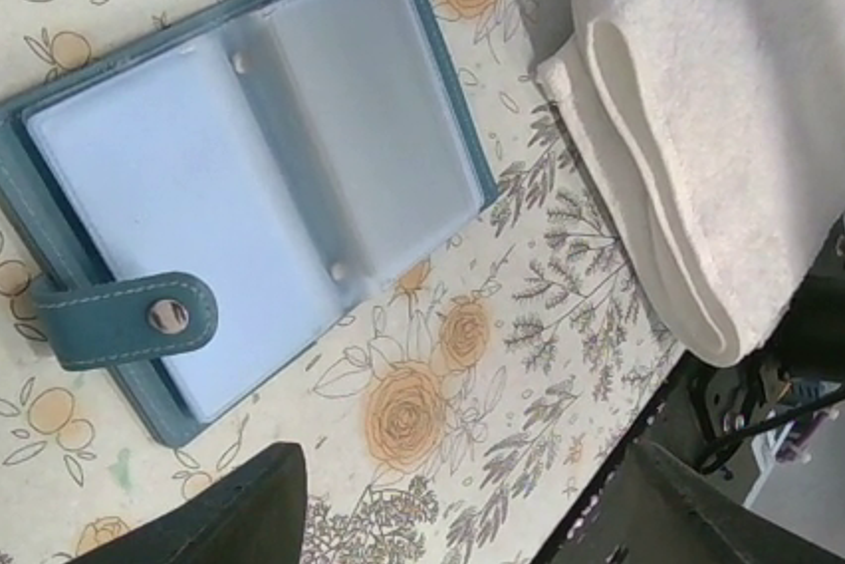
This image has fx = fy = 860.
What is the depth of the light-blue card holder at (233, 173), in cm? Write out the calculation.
Physical span: about 10.0 cm
Opposite edges: (174, 24), (317, 336)
Span in pixels = sqrt((317 - 174)^2 + (336 - 24)^2) = 343 px
Distance from the camera = focal length * physical span / span in pixels = 860 * 10.0 / 343 = 25.1 cm
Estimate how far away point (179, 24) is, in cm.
23.8
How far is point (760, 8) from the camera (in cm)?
38.9
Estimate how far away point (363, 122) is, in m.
0.271
